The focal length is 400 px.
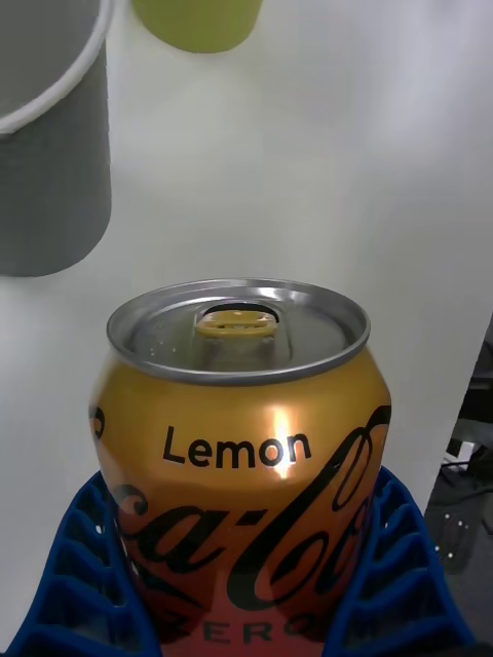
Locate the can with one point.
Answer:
(241, 452)

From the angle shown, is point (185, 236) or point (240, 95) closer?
point (185, 236)

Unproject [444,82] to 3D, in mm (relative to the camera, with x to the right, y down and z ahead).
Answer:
(280, -349, 561)

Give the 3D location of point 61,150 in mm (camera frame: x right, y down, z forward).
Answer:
(-108, -106, 235)

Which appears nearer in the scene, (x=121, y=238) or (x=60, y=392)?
(x=60, y=392)

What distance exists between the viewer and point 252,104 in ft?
1.591

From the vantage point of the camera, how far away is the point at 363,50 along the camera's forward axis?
541 mm

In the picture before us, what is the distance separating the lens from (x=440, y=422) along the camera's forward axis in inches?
17.84

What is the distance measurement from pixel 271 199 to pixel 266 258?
0.239 ft

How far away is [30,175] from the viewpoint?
0.234 m

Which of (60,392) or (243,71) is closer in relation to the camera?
(60,392)

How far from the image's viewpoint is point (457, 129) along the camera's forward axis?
0.549m

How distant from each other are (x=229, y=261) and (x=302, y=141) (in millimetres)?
186

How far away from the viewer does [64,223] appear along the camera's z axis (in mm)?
311

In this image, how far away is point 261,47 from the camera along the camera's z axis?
19.88 inches

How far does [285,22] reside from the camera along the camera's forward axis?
0.522m

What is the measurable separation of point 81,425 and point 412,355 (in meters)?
0.360

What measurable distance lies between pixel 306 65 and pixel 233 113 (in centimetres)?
13.1
